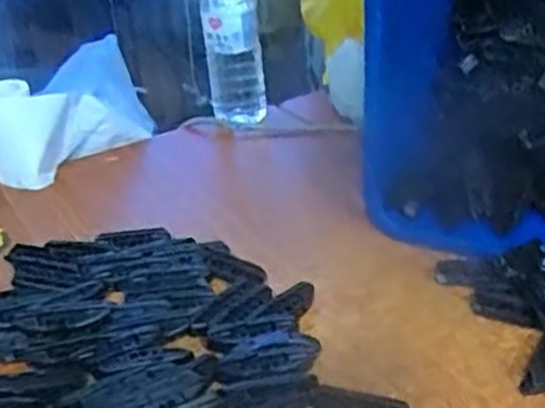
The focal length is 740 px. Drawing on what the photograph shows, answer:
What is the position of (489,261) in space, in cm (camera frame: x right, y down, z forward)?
(18.5, 4.9, 62.2)

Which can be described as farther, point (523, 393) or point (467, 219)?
point (467, 219)

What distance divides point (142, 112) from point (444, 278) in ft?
2.03

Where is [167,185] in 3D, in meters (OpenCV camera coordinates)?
(-0.139, -0.024, 1.000)

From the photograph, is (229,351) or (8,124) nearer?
(229,351)

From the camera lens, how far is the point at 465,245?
69.1cm

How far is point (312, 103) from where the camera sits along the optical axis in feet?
3.47

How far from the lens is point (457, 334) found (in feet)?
1.93

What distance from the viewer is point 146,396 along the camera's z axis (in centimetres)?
51.2

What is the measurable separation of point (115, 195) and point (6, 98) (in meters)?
0.17

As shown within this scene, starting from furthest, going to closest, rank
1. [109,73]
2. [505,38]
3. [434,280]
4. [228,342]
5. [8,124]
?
[109,73]
[8,124]
[505,38]
[434,280]
[228,342]

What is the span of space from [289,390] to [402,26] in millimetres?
378

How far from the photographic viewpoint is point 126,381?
1.748ft

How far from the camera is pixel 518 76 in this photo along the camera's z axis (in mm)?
725

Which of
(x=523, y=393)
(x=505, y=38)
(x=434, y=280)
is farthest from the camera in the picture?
(x=505, y=38)

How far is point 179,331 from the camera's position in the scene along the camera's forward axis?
593 mm

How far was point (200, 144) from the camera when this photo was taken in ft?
3.28

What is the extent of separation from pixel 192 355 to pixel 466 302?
23.5 centimetres

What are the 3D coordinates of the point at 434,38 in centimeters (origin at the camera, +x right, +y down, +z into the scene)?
(15.8, -16.2, 73.6)

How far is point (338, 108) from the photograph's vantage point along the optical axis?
3.280ft

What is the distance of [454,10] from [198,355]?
434mm

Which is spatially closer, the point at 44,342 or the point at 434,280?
the point at 44,342

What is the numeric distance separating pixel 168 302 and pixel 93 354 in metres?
0.08
